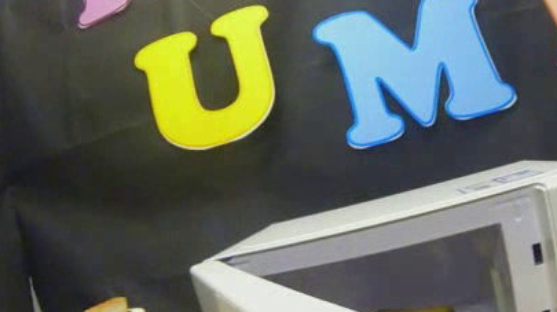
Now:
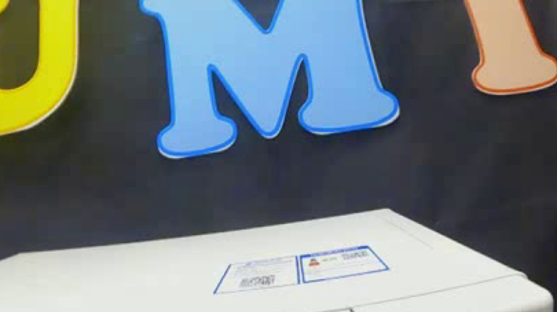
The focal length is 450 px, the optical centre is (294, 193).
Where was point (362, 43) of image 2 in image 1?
[481, 48]
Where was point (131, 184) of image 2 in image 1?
[333, 171]
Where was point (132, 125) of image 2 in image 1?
[325, 128]
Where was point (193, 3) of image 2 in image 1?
[354, 32]
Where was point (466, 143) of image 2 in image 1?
out of view
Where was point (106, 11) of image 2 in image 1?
[282, 43]
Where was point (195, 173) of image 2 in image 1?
[378, 158]
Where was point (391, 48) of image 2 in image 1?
[501, 50]
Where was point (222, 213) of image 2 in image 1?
[405, 184]
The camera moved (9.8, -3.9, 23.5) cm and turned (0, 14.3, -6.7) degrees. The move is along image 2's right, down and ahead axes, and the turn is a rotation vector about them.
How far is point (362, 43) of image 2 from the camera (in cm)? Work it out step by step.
In image 1: (481, 48)
Lens distortion: too large to triangulate
Depth by eye ≈ 58.7 cm
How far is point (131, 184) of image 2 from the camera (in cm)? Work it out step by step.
In image 1: (333, 171)
Lens distortion: too large to triangulate
Depth by eye ≈ 60.6 cm
